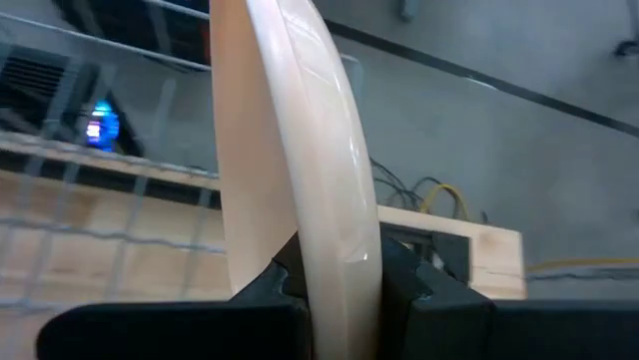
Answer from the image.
Q: What's the depth of the point at 95,270 in this frame? Give it in cm.
A: 34
Q: Give me the range from the camera to the point at 344,294. Give it in cm.
A: 6
Q: Depth check: which is nearer the camera, the point at 36,314 or the point at 576,213?
A: point at 36,314
Q: Please report the distance between the lens and the point at 555,195. Give it in cm.
A: 183
Q: i need the depth for the point at 584,146
Give it in cm.
A: 199
Q: Is the point at 581,205 nearer than 100 cm to the camera or not?
A: no
